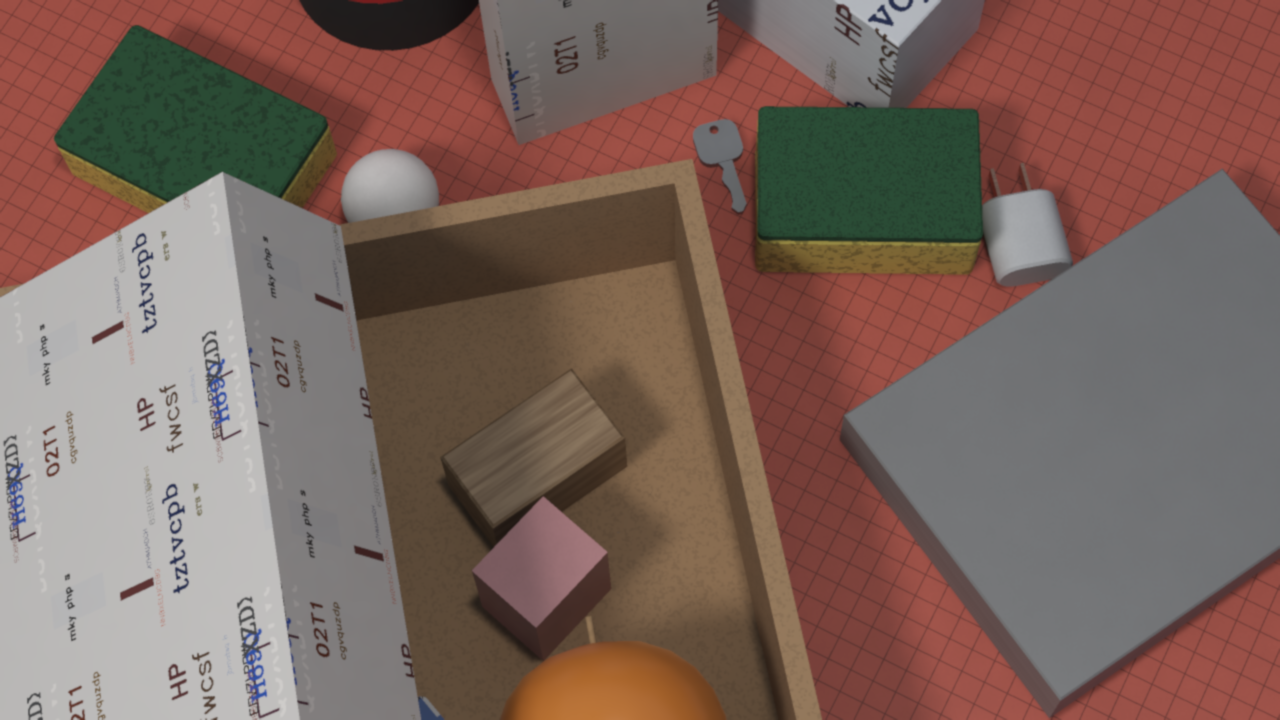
The vector from the key @ x=722, y=155 to the box @ x=1099, y=444 has a length of 7.9 inches.
Looking through the camera, the ball @ x=387, y=186 is about 37.1 inches away.
The key @ x=722, y=155 sits 38.7 inches from the camera.
The block @ x=535, y=456 is at a depth of 35.4 inches.
The depth of the box @ x=1099, y=444 is 35.6 inches.
The camera depth at pixel x=779, y=544 is 33.3 inches.
